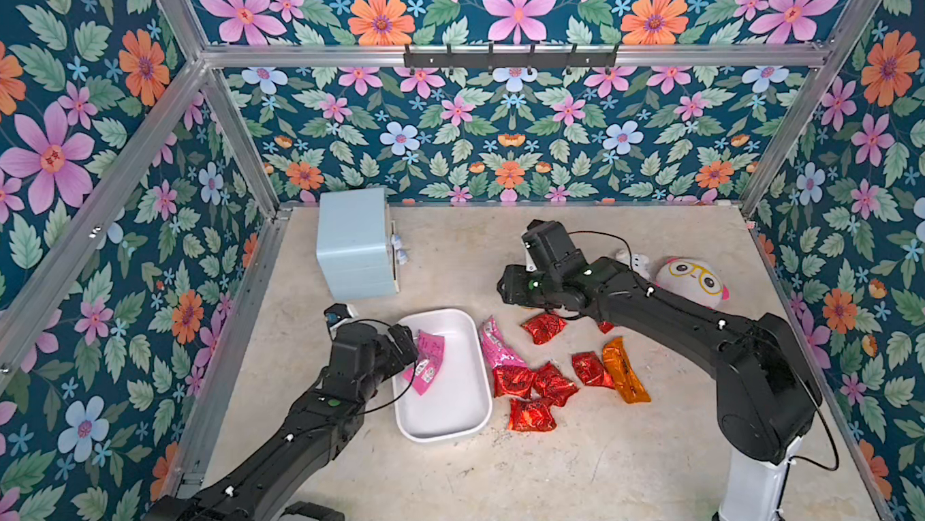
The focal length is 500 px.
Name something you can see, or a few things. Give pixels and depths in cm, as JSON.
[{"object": "aluminium corner post", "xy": [861, 22], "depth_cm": 88.4}]
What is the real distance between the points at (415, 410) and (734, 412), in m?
0.560
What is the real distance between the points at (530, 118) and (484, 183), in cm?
20.8
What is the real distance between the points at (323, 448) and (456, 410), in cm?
35.2
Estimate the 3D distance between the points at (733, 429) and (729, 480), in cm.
13.8
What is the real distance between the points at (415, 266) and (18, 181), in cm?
66.3
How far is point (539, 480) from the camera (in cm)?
83.2
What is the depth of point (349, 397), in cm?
67.8
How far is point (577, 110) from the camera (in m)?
1.070
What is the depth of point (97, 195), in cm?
70.1
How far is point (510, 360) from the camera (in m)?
0.932
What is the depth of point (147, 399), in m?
0.841
